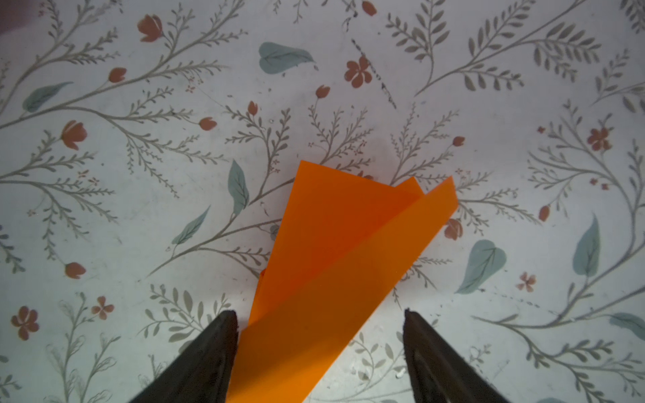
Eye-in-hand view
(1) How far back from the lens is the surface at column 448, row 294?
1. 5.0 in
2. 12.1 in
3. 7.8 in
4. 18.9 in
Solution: 1
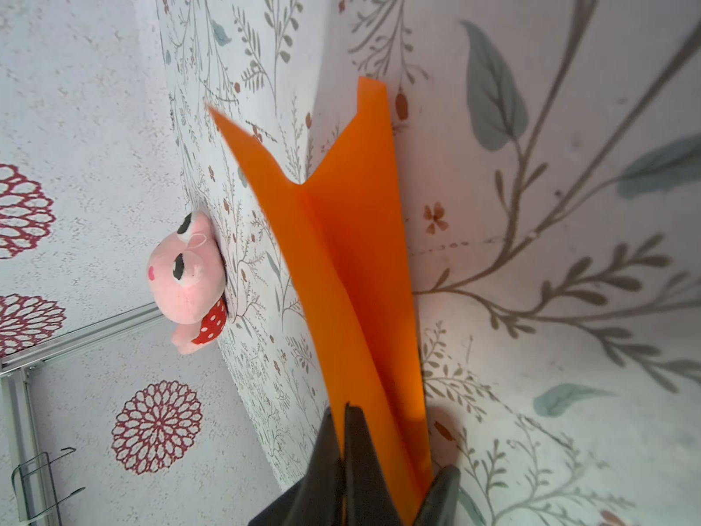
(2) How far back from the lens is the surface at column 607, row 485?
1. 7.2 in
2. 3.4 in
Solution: 2
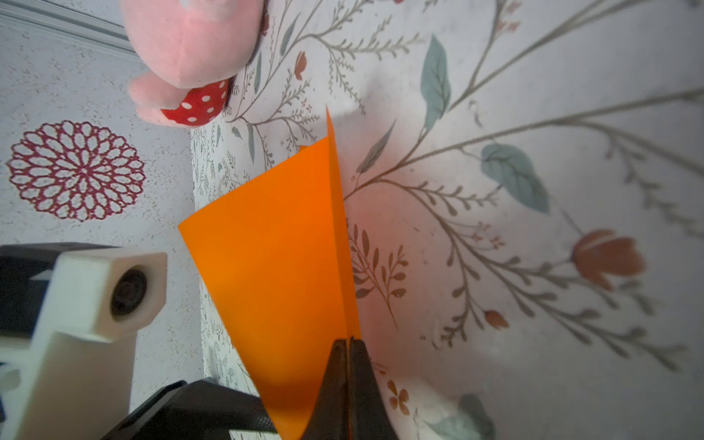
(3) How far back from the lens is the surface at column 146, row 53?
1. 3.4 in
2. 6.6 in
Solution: 2
